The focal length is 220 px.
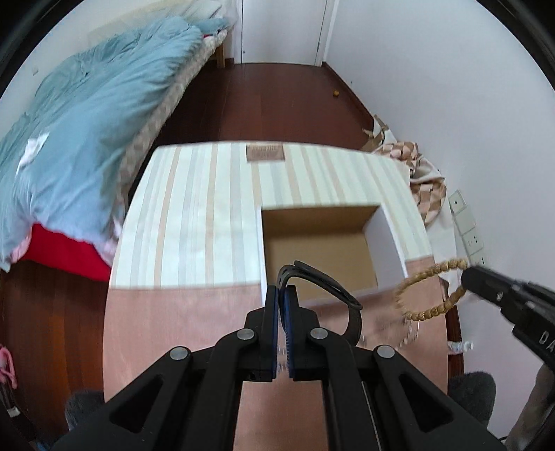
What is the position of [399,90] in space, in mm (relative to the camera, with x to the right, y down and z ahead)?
(679, -767, 883)

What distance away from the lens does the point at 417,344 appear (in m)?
0.25

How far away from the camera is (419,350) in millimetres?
243

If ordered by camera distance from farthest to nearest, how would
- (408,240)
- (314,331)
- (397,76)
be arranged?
(397,76) > (408,240) > (314,331)

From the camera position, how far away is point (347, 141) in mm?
1186

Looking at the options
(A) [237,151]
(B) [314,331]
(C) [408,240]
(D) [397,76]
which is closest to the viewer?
(B) [314,331]

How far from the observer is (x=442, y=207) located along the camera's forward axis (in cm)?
67.9

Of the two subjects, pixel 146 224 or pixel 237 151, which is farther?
pixel 237 151

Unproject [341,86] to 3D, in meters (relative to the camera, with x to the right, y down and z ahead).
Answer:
(0.561, -1.246, 1.573)

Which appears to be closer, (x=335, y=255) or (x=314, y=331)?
(x=314, y=331)

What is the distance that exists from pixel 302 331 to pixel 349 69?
1969 mm

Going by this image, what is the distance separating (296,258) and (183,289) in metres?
0.17

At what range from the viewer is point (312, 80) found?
163.7cm

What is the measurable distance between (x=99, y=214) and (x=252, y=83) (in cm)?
166.6

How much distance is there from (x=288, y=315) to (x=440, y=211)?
0.88 m

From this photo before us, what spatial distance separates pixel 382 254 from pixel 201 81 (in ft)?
6.53

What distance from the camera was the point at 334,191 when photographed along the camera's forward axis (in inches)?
14.88

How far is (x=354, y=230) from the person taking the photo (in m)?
0.34

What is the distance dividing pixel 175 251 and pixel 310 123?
1.21 meters

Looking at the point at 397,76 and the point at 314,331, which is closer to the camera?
the point at 314,331

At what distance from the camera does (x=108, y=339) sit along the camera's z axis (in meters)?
0.21

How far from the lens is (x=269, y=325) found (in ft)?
0.28

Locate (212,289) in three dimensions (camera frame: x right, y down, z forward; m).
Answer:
(-0.090, 0.088, 0.276)
